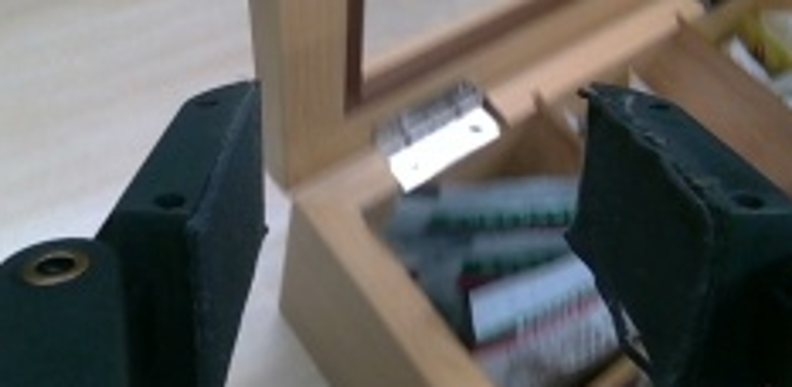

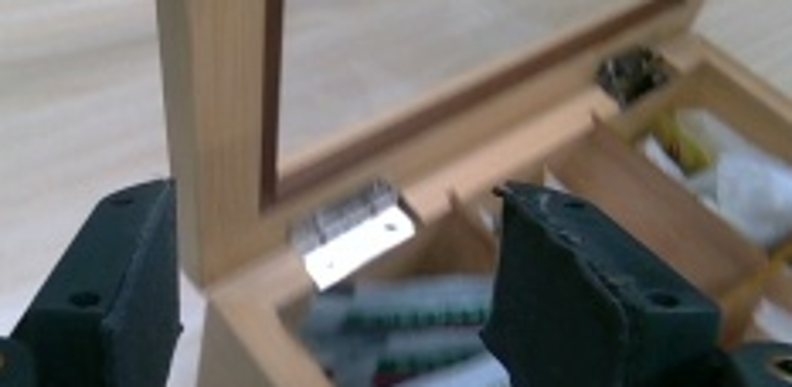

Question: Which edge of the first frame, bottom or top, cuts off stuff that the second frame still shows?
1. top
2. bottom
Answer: 1. top

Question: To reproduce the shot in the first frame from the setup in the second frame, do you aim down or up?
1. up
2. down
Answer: 2. down

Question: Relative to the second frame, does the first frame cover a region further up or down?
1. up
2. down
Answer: 2. down

